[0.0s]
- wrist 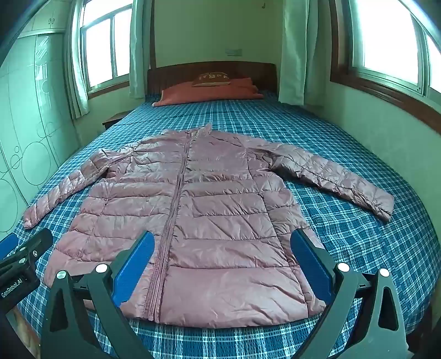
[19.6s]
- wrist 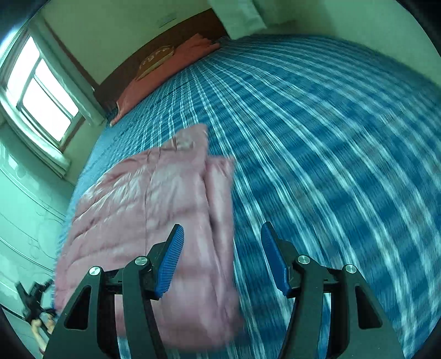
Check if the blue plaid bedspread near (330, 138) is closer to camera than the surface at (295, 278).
no
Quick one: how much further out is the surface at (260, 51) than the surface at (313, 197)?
about 319 mm
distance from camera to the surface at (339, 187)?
about 145 mm
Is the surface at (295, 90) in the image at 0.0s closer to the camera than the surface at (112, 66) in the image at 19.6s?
yes
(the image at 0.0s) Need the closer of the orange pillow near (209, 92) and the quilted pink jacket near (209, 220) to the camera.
the quilted pink jacket
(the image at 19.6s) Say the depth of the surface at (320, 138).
about 183 mm
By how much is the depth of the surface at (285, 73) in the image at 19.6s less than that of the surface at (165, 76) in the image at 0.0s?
1231 mm
